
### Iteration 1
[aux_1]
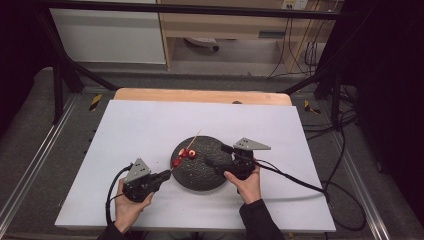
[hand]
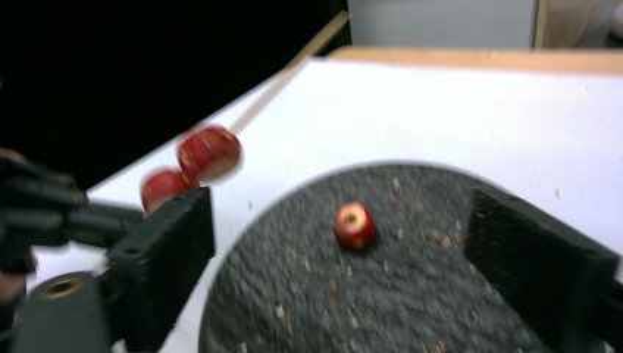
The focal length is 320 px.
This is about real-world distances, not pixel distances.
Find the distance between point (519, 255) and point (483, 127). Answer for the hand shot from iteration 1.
24.7cm

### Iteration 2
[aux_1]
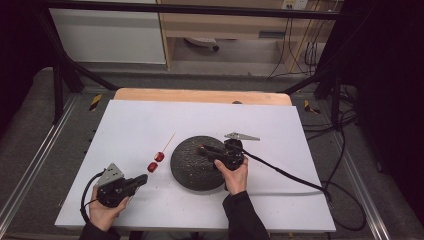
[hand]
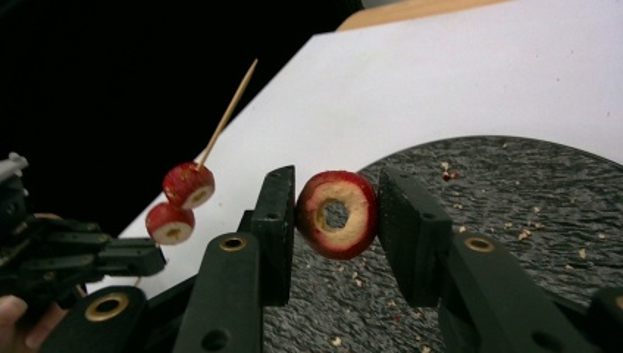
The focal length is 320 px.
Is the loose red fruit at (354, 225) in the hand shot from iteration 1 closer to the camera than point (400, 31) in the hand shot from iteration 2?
Yes
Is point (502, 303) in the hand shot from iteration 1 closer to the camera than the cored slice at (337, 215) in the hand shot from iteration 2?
Yes
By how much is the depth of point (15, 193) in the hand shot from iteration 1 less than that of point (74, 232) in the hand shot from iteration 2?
6.0cm
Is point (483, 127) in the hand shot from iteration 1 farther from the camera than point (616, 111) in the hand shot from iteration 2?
Yes
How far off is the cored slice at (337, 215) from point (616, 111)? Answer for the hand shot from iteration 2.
17.6cm
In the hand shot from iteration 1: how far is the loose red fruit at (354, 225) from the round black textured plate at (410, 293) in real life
5.4cm
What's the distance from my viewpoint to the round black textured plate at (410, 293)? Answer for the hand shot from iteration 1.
18.4cm
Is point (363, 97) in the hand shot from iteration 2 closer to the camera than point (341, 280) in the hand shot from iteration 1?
No
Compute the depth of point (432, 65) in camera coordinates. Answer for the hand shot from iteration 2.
31.4cm
